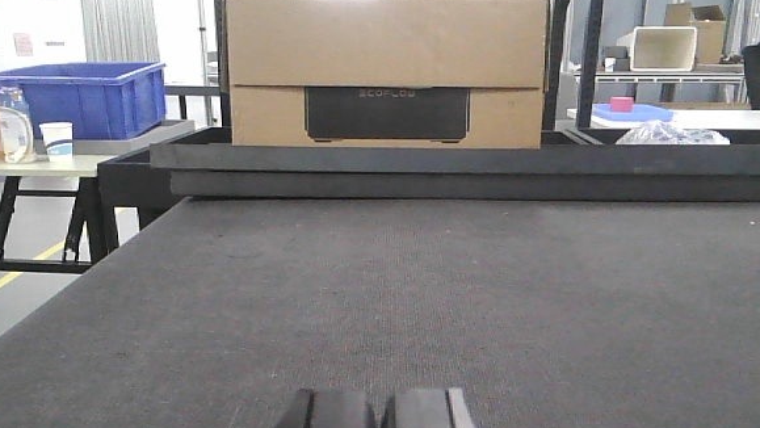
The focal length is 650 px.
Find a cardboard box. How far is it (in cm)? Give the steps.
Location: (385, 67)
Edge pixels: (228, 70), (543, 71)
Size in the image = √((543 - 228)² + (71 - 70)²) = 315 px
Actual size ≈ 46.7 cm
Distance from the camera = focal length · actual size / size in the image = 650 · 46.7 / 315 = 96.4 cm
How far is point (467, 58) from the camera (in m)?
0.956
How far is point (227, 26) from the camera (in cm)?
96.5
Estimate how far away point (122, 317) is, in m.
0.562
